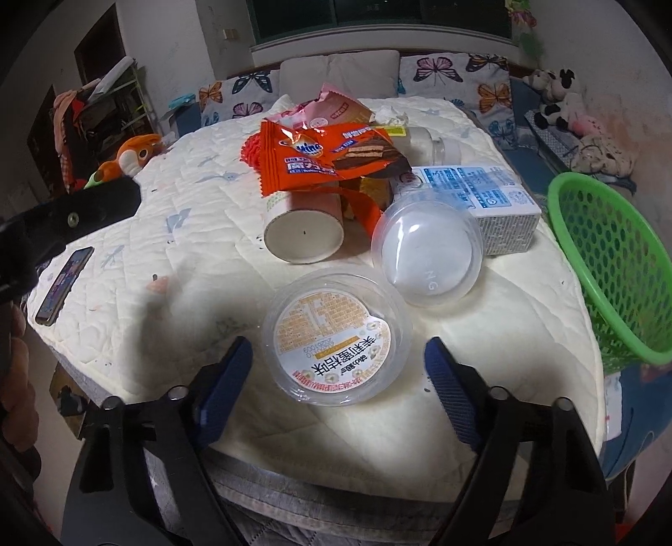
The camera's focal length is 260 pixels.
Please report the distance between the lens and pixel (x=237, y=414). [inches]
4.8

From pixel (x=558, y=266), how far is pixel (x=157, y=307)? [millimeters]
333

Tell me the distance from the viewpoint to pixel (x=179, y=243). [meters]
0.238

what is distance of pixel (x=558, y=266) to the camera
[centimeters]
14.9

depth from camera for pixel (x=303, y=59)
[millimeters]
950

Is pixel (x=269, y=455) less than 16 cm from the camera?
yep

